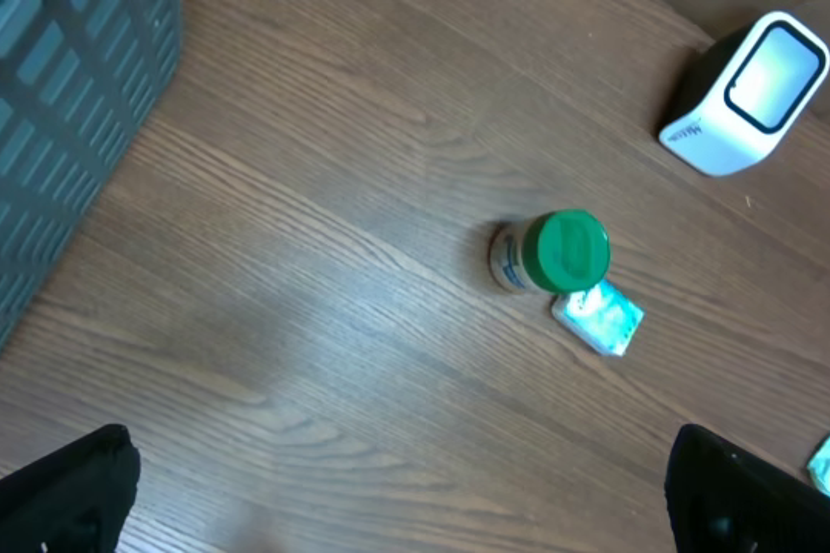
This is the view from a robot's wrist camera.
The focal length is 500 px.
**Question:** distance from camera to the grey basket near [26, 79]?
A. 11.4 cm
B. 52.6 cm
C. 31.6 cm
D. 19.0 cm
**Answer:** D

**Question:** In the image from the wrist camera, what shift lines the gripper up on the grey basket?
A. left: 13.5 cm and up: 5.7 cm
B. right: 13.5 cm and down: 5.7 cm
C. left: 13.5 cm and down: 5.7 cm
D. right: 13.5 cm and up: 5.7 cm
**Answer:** A

